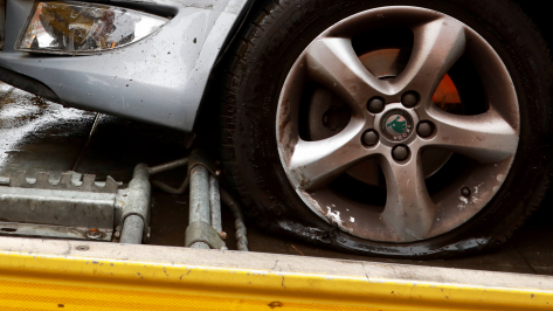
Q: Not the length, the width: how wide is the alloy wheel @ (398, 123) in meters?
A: ~0.42 meters
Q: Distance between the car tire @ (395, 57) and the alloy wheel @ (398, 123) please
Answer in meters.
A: ~0.14 meters
